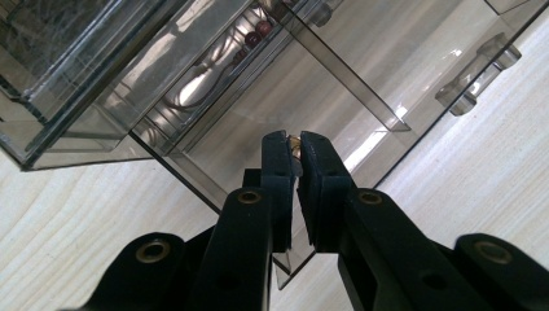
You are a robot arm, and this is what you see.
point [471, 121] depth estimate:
163 mm
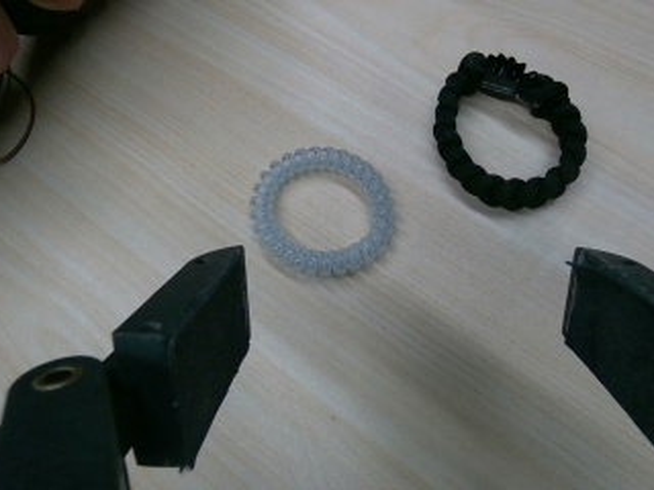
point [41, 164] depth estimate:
195 mm
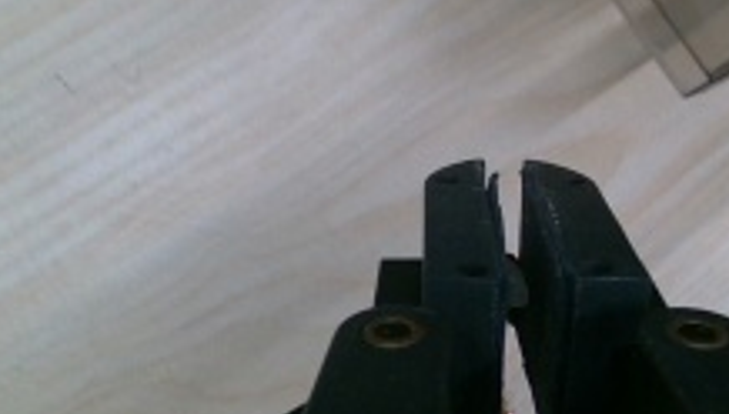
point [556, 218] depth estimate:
90 mm
